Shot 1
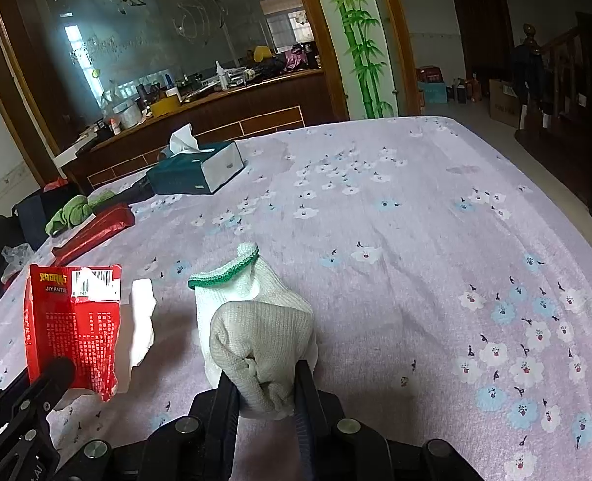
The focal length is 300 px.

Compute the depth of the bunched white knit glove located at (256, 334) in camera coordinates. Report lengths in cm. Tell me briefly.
It's 11.0 centimeters away.

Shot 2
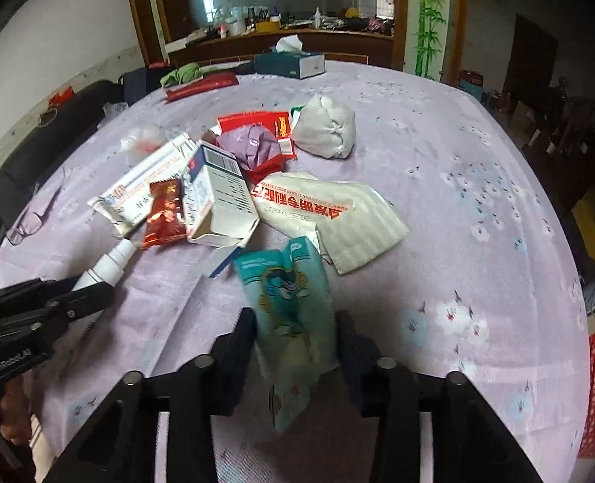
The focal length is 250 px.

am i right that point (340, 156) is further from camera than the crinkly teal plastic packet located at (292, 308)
yep

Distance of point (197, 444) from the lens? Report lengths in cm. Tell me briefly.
Maybe 4.0 centimeters.

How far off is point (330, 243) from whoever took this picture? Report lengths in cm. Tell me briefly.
That's 13.9 centimeters.

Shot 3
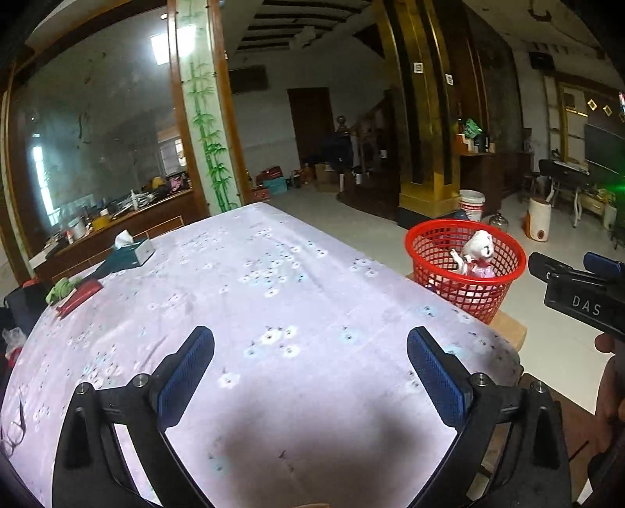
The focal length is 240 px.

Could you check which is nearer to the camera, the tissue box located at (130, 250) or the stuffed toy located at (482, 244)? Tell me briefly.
The closer one is the stuffed toy.

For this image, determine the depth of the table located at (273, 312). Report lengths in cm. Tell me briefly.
About 30.4 centimeters from the camera.

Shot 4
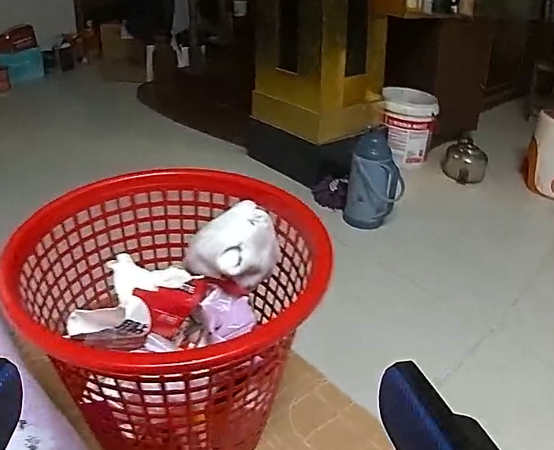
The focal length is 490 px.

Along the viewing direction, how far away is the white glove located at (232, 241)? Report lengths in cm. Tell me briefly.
Its depth is about 31.5 centimeters.

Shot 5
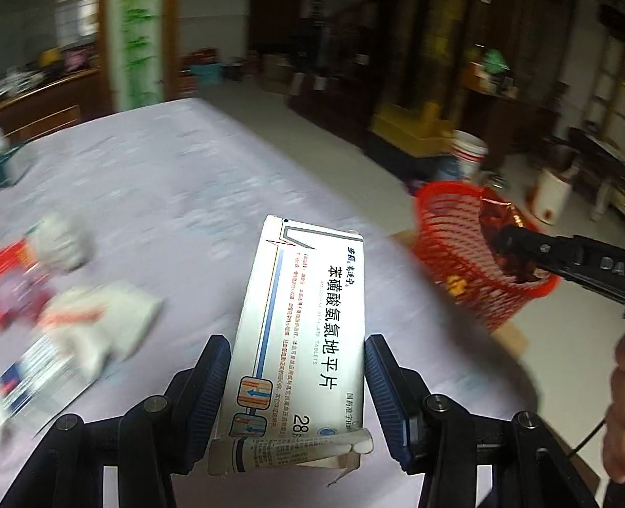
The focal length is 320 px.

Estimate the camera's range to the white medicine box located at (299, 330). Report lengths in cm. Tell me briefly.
Roughly 12.1 centimeters from the viewpoint.

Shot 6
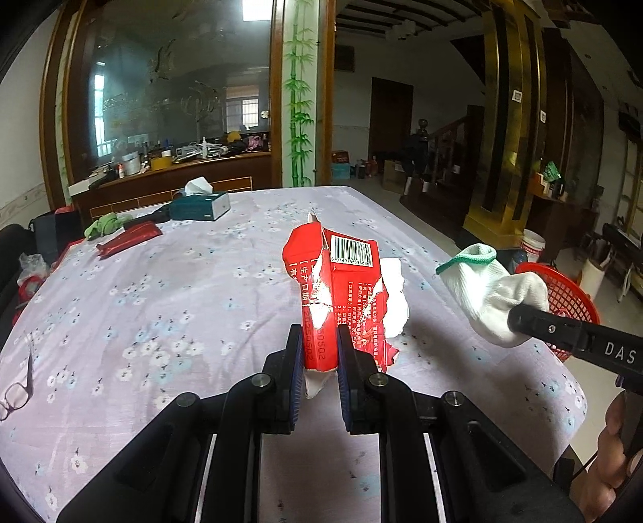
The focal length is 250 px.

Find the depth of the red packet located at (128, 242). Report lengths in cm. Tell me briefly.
It's about 43.2 centimeters away.

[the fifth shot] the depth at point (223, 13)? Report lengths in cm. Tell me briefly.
Estimated at 339.8 centimeters.

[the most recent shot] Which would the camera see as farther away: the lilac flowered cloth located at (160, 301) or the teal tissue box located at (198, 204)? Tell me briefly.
The teal tissue box is further away.

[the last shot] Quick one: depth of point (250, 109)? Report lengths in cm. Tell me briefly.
Close to 103.2 centimeters.

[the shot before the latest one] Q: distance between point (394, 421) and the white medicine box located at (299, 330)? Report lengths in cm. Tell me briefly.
Looks like 5.4 centimeters.

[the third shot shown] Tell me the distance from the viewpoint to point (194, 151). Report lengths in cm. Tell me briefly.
Its depth is about 112.3 centimeters.

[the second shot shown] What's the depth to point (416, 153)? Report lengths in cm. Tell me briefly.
Estimated at 23.8 centimeters.

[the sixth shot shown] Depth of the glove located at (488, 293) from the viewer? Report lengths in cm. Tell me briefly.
Roughly 15.1 centimeters from the viewpoint.

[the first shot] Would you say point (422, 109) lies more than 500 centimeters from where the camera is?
nope

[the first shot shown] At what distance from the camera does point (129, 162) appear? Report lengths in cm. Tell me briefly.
Roughly 103.6 centimeters.

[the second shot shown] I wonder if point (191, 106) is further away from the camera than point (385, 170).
yep

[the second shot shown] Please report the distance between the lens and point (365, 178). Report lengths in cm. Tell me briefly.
Somewhere near 21.0 centimeters.

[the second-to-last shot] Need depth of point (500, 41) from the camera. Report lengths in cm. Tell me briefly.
Maybe 191.1 centimeters.

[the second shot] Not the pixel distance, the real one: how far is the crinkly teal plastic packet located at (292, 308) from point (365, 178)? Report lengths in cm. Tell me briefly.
Roughly 14.4 centimeters in a straight line.

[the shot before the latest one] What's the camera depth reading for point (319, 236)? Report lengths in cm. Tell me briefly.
Point (319, 236) sits about 15.4 centimeters away.

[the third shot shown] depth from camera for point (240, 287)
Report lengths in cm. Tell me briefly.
It's roughly 37.2 centimeters from the lens.

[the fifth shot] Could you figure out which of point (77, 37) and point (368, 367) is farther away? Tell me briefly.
It would be point (77, 37).

